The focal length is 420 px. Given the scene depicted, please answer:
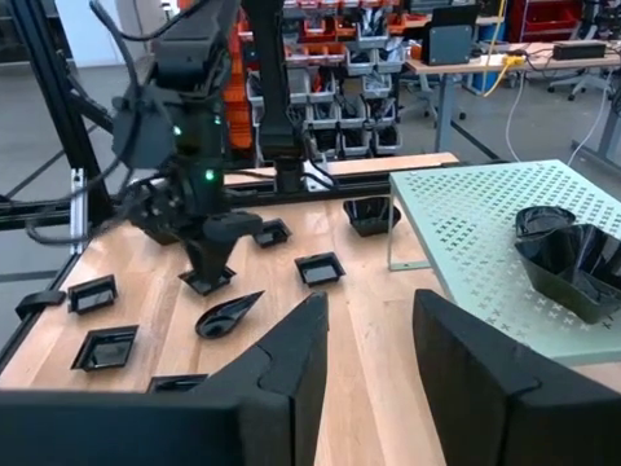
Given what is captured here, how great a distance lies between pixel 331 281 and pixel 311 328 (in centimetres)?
51.6

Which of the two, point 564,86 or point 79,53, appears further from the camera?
point 79,53

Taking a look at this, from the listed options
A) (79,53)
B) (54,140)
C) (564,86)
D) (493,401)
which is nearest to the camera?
(493,401)

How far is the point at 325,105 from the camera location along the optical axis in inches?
89.50

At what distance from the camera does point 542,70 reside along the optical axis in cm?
208.6

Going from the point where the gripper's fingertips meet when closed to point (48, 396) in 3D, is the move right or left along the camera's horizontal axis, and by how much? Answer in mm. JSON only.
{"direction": "left", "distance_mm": 37}

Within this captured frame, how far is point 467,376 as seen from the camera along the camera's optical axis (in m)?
0.07

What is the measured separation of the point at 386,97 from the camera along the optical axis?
7.326 ft

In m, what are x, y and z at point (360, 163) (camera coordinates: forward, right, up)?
(0.933, 0.113, 0.155)

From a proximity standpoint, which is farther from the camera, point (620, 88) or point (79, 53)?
point (79, 53)

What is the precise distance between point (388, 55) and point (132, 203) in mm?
2000

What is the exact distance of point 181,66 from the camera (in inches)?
16.66

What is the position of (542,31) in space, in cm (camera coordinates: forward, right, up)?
(339.7, 194.6, 168.3)

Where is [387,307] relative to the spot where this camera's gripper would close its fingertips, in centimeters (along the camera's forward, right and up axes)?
(43.6, 8.7, -7.9)

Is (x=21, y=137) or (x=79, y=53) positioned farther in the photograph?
(x=79, y=53)

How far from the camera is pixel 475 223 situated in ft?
1.39

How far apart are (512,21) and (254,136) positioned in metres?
2.49

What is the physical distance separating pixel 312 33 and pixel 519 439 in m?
2.30

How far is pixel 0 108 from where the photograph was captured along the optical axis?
4.53 m

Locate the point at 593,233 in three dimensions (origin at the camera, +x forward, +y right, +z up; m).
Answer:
(0.343, 0.240, -0.001)

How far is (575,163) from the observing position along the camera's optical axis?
2.74 m

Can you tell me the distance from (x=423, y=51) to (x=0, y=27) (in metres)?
5.73

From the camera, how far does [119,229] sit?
0.77 metres

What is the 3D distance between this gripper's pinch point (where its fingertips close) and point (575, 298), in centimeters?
26.4

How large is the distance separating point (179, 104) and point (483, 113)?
3824 millimetres

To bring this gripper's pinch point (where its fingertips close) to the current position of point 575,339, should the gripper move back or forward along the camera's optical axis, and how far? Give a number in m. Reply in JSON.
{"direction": "forward", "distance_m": 0.176}

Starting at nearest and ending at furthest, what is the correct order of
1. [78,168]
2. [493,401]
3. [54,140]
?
[493,401]
[78,168]
[54,140]
